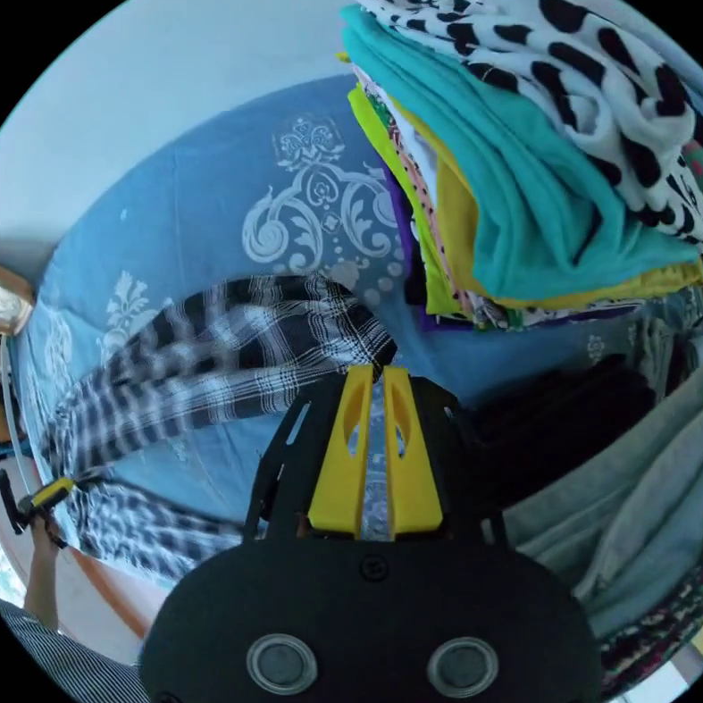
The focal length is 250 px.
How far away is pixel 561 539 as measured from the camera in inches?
2.33

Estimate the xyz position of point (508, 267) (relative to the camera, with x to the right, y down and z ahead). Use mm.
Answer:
(46, -26, 64)

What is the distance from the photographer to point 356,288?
0.832 feet

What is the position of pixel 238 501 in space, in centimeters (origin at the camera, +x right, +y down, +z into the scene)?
(-14.9, 18.7, 26.8)

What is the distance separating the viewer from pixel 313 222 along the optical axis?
26.0cm

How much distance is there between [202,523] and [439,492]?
38.1cm

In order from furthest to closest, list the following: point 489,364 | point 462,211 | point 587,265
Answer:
point 489,364 → point 462,211 → point 587,265

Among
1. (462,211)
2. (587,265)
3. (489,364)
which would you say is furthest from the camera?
(489,364)

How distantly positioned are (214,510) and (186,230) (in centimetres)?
37.8

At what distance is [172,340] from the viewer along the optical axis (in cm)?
27.3

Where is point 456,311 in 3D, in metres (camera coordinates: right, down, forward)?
(0.075, -0.030, 0.168)

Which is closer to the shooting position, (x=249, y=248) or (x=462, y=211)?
(x=462, y=211)

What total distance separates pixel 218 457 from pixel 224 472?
0.020 m

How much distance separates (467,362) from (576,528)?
0.631ft

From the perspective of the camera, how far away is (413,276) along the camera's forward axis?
19.8 centimetres

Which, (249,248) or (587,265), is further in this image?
(249,248)

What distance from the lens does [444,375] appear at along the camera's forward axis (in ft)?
0.794

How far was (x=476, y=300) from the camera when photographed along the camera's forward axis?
12.5 cm

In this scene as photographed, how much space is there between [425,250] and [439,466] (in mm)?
149

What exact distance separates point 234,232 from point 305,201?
92mm

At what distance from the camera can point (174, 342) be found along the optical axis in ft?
0.892

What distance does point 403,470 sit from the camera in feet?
0.224

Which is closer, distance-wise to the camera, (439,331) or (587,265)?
(587,265)
